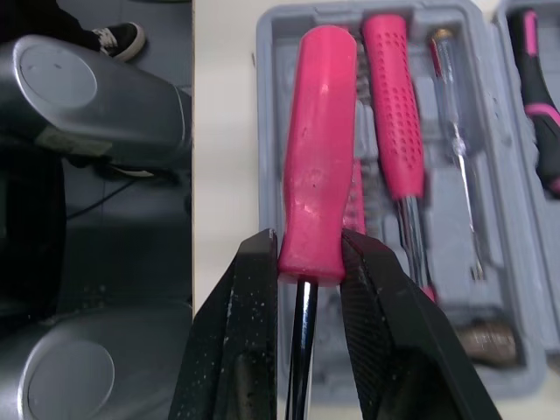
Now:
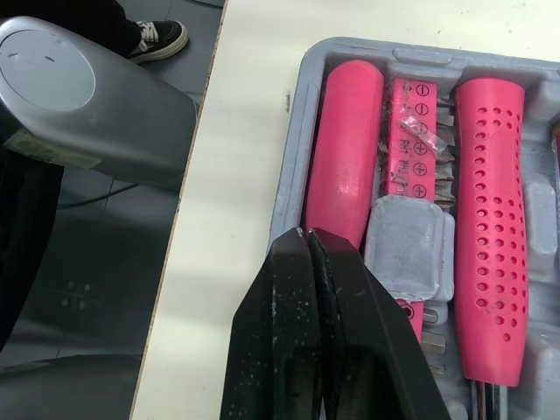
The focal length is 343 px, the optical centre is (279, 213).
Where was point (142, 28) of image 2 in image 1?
[99, 35]
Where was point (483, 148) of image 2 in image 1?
[382, 60]
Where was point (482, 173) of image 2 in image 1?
[384, 76]
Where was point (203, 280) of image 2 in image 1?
[220, 184]
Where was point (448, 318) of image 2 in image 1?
[378, 170]
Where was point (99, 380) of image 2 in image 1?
[149, 314]
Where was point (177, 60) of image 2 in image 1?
[139, 61]
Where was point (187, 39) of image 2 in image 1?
[145, 38]
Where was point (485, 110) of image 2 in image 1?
[380, 36]
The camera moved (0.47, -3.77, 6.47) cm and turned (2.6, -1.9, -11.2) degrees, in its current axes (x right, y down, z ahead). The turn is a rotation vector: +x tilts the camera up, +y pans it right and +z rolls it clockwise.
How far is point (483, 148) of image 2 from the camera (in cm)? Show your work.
Match in image 1: (382, 60)
Lens distortion: small
Without the rotation = (382, 60) rotated by (-2.6, 1.9, 11.2) degrees = (419, 100)
Disparity in x = 419 − 483 = -64 px
Pixels from centre = 419 − 279 = 140 px
Depth = (focal length × move right − pixels from centre × move ahead) ÷ disparity = (343 × 0.47 − 140 × 6.47) ÷ (-64) = (161.21 − 905.8) ÷ (-64) = -744.59 ÷ (-64) = 11.6 cm
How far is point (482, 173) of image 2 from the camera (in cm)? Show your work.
Match in image 1: (384, 76)
Lens distortion: small
Without the rotation = (384, 76) rotated by (-2.6, 1.9, 11.2) degrees = (418, 116)
Disparity in x = 418 − 482 = -64 px
Pixels from centre = 418 − 279 = 139 px
Depth = (focal length × move right − pixels from centre × move ahead) ÷ disparity = (343 × 0.47 − 139 × 6.47) ÷ (-64) = (161.21 − 899.33) ÷ (-64) = -738.12 ÷ (-64) = 11.5 cm
